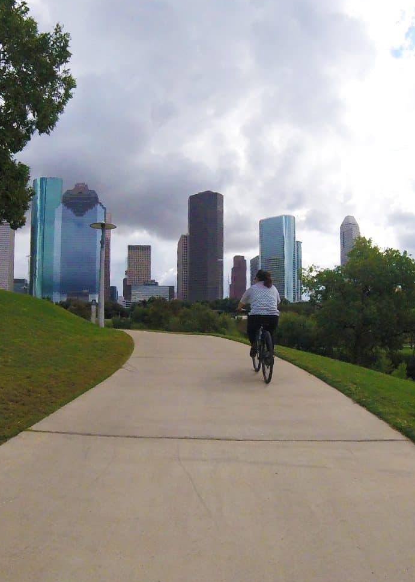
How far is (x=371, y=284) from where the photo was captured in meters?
34.2

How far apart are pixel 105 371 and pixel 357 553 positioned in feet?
20.6

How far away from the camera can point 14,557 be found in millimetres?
2560

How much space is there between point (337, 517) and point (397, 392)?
4520 millimetres

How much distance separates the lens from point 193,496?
3.33 m

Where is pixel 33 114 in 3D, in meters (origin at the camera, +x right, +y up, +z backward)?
(-2.90, 2.94, -8.31)

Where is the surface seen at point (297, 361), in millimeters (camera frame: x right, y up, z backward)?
(1800, -1410, -9943)

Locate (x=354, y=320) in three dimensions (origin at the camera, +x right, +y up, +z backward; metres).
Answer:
(9.63, -1.96, -32.73)

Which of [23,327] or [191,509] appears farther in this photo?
[23,327]

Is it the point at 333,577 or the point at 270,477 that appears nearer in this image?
the point at 333,577

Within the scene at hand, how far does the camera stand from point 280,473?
3750 mm

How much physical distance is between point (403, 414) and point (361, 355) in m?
31.2

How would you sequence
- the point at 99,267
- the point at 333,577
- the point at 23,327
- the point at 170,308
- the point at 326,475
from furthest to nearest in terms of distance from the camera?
the point at 170,308
the point at 99,267
the point at 23,327
the point at 326,475
the point at 333,577

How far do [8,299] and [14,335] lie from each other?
28.8ft

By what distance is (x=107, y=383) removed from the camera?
737 cm

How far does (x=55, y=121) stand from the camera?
8725mm

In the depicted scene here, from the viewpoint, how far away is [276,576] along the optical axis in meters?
2.43

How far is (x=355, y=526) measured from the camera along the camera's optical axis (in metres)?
2.94

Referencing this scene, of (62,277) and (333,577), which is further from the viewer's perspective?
(62,277)

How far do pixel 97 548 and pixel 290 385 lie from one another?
5011mm

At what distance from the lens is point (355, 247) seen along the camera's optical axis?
3681 cm

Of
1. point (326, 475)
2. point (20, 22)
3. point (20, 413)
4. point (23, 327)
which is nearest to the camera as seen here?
point (326, 475)

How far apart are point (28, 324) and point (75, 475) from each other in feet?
40.8
